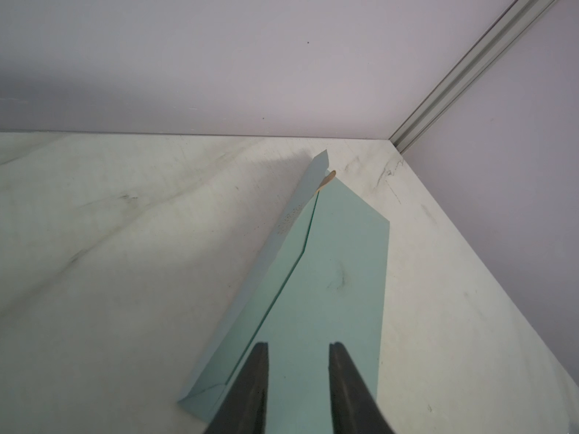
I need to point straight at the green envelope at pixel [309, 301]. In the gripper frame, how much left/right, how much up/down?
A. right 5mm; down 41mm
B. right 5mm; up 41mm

A

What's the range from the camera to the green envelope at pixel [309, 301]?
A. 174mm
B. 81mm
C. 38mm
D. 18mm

A

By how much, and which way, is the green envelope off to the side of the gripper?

Right 5mm

